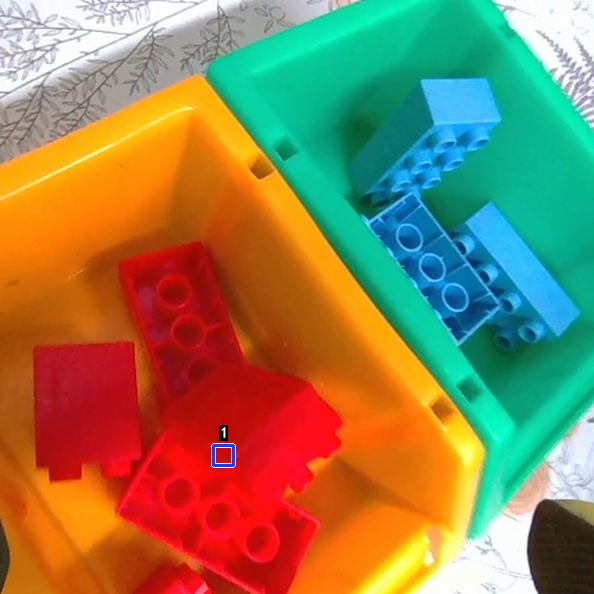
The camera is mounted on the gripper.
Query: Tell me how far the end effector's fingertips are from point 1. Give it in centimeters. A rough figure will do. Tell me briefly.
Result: Distance is 9 centimeters.
